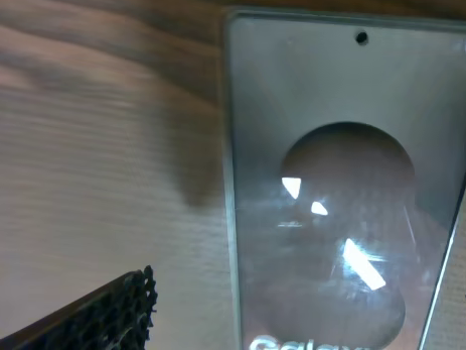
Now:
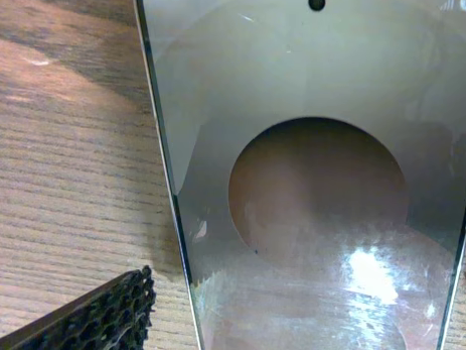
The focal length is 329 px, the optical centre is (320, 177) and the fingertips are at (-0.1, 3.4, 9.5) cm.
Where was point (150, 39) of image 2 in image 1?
[231, 60]
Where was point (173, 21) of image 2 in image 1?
[252, 47]
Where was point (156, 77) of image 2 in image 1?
[233, 87]
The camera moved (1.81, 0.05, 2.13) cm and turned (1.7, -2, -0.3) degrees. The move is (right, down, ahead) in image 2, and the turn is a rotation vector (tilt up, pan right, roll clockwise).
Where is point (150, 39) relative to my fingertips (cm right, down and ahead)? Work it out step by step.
In image 1: (231, 60)
Lens distortion: small
With the camera's turn undone = (231, 60) rotated by (-1.7, 2, 0.3) degrees = (245, 71)
Disparity in x = 245 − 150 = 95 px
Pixels from centre = 245 − 320 = -75 px
Depth = (focal length × move right − pixels from centre × move ahead) ÷ disparity = (329 × 1.81 − (-75) × 2.13) ÷ 95 = (595.49 − (-159.75)) ÷ 95 = 755.24 ÷ 95 = 7.9 cm
Right of the camera = (x − centre x) × depth ÷ focal length = (150 − 320) × 7.9 ÷ 329 = -4.1 cm
Down from the camera = (y − centre y) × depth ÷ focal length = (39 − 177) × 7.9 ÷ 329 = -3.3 cm
From the fingertips = (right, down, depth) − fingertips = (-4.1, -3.3, 7.9) − (-0.1, 3.4, 9.5) = (-4.0, -6.7, -1.6) cm
Between the fingers? no
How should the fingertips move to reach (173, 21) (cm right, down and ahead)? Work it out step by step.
In image 1: (252, 47)
Lens distortion: small
With the camera's turn undone = (252, 47) rotated by (-1.7, 2, 0.3) degrees = (265, 59)
Disparity in x = 265 − 173 = 92 px
Pixels from centre = 265 − 320 = -55 px
Depth = (focal length × move right − pixels from centre × move ahead) ÷ disparity = (329 × 1.81 − (-55) × 2.13) ÷ 92 = (595.49 − (-117.15)) ÷ 92 = 712.64 ÷ 92 = 7.7 cm
Right of the camera = (x − centre x) × depth ÷ focal length = (173 − 320) × 7.7 ÷ 329 = -3.4 cm
Down from the camera = (y − centre y) × depth ÷ focal length = (21 − 177) × 7.7 ÷ 329 = -3.7 cm
From the fingertips = (right, down, depth) − fingertips = (-3.4, -3.7, 7.7) − (-0.1, 3.4, 9.5) = (-3.3, -7.1, -1.8) cm
Between the fingers? no
